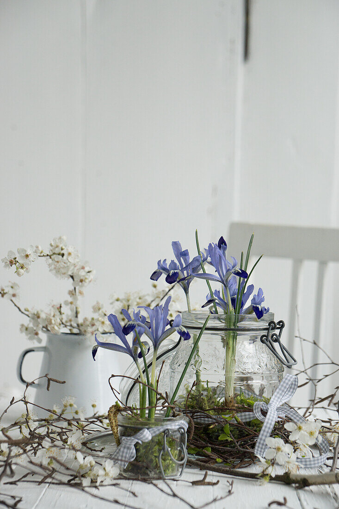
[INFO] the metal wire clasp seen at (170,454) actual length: 5.3 centimeters.
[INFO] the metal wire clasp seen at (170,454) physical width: 2.7 centimeters.
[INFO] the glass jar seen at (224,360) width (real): 11.5 centimeters.
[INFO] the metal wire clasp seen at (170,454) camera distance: 72.7 centimeters.
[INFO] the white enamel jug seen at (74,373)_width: 13.6 centimeters.
